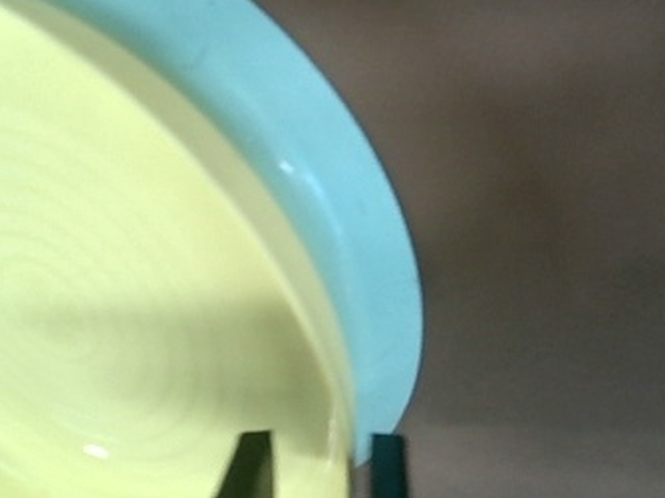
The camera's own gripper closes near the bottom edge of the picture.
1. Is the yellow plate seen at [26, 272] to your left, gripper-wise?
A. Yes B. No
A
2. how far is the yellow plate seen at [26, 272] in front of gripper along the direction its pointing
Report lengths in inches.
0.6 in
